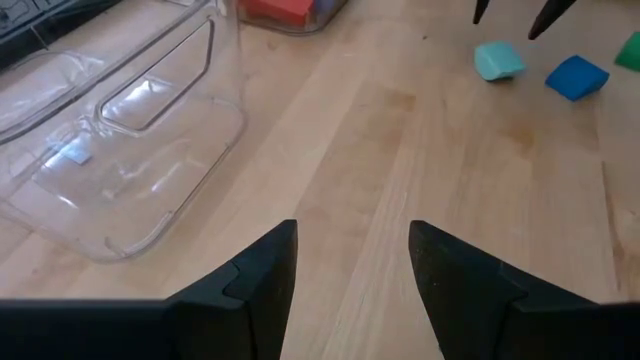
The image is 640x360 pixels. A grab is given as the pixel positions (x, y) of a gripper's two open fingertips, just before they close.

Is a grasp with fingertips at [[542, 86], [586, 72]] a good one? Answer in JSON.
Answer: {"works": true}

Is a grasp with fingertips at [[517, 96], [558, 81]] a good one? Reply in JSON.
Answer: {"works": false, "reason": "finger_hits_object"}

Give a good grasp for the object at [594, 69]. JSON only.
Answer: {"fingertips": [[535, 64], [617, 104]]}

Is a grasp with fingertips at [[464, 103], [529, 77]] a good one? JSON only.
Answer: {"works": false, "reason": "slips"}

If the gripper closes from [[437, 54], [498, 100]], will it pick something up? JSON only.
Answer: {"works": false, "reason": "misses"}

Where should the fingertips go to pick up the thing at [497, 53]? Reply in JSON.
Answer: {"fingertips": [[465, 46], [523, 91]]}

